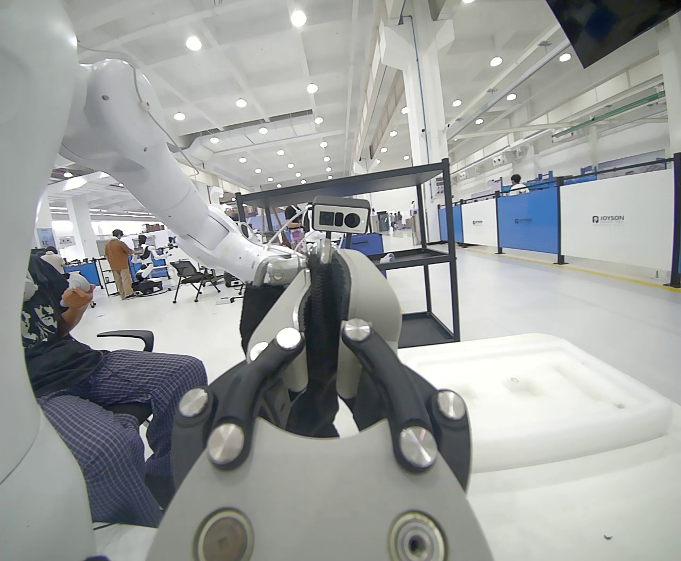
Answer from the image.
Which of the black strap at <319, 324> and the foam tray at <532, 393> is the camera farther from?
the foam tray
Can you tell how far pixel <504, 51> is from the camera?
approximately 369 cm
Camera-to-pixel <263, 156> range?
approximately 628 cm
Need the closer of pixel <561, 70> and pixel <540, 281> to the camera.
pixel <540, 281>
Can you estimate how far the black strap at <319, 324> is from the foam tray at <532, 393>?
approximately 41 cm
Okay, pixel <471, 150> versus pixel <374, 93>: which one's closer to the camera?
pixel <374, 93>
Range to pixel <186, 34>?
approximately 342 cm
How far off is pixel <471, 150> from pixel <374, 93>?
approximately 266 cm
